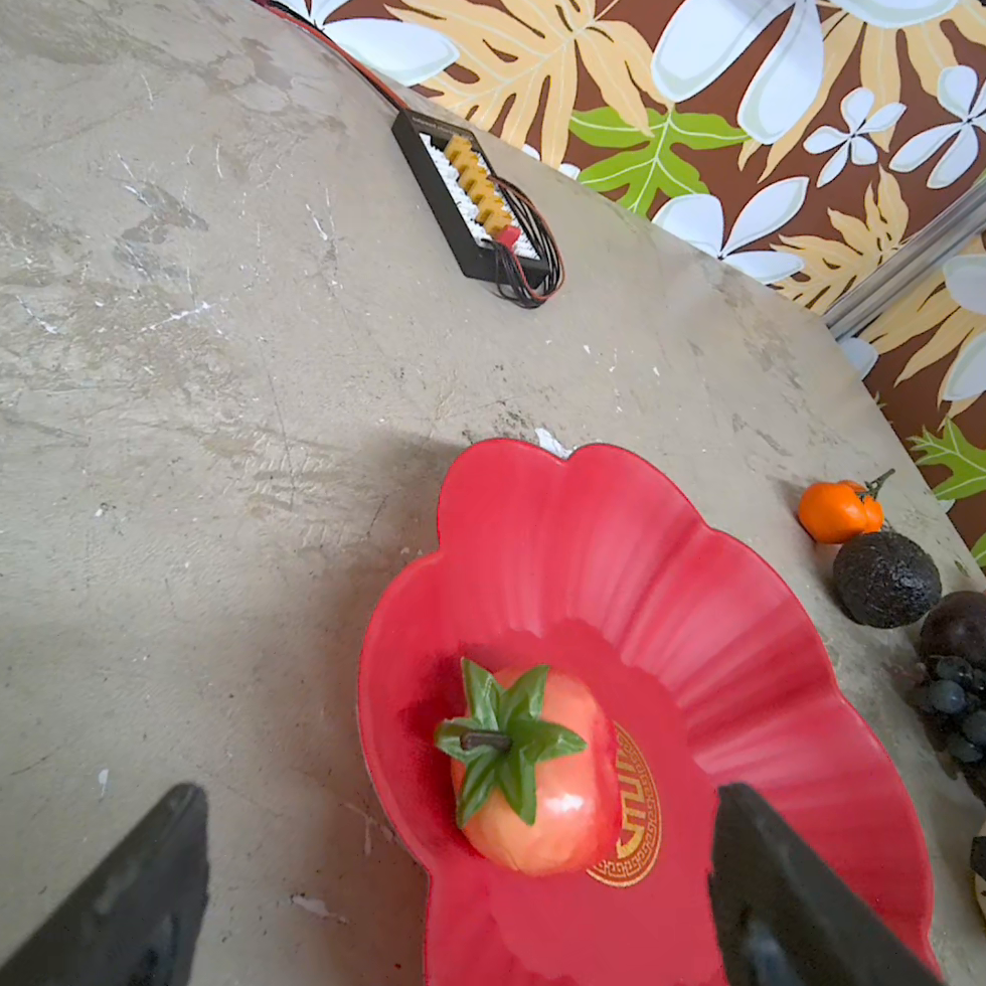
If the camera were level and pointing due north, would the fruit bowl at pixel (650, 579) be toward the west or east?
Answer: East.
If the fruit bowl at pixel (650, 579) were pushed a little toward the left edge of the frame, would it get farther from the centre?
Answer: No.
